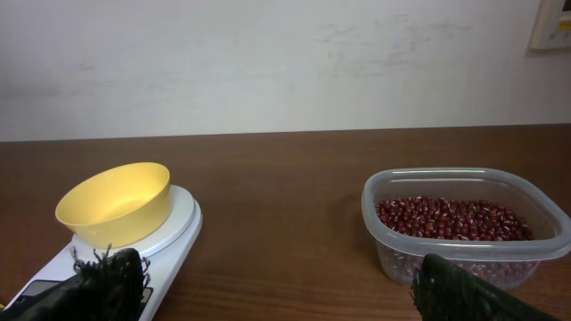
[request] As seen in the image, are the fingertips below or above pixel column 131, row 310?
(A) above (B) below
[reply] A
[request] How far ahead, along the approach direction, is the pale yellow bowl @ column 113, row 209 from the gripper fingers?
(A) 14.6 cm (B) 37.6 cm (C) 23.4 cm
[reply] C
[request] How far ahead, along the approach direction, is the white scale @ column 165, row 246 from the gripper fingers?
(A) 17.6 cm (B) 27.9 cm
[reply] A
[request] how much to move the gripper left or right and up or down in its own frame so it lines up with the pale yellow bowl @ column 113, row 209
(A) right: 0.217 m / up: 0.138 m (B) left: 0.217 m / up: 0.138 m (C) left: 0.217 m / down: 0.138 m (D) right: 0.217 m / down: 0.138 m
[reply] C
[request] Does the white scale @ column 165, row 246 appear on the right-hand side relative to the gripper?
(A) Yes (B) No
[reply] B
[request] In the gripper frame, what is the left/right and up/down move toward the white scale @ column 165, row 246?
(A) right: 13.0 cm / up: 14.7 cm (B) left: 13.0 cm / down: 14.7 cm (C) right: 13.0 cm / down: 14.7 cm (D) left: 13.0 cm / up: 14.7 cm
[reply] B
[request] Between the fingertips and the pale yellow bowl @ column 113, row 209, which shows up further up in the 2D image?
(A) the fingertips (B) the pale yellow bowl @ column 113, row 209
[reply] B
